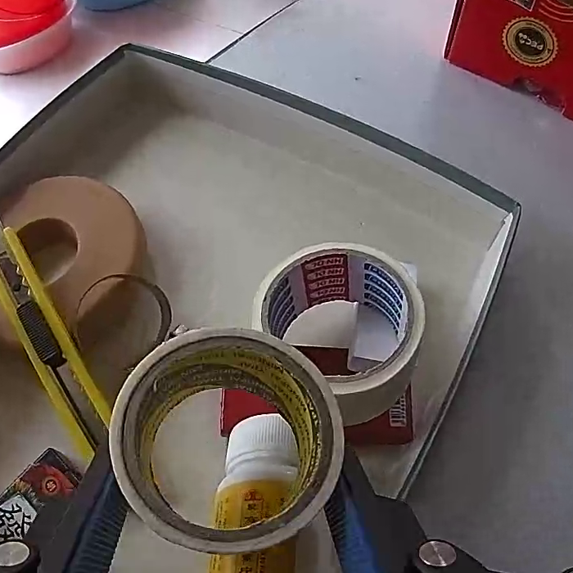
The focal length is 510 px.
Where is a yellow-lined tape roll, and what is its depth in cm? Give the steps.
Pixel: (200, 360)
Edge pixels: (110, 441), (344, 441)
Apparent size = 344 − 110 = 234 px
True size ≈ 4.6 cm
Distance = focal length × true size ÷ apparent size = 510 × 4.6 ÷ 234 = 10.0 cm
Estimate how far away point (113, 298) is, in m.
0.185
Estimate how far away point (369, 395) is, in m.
0.137
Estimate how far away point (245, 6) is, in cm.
117.6
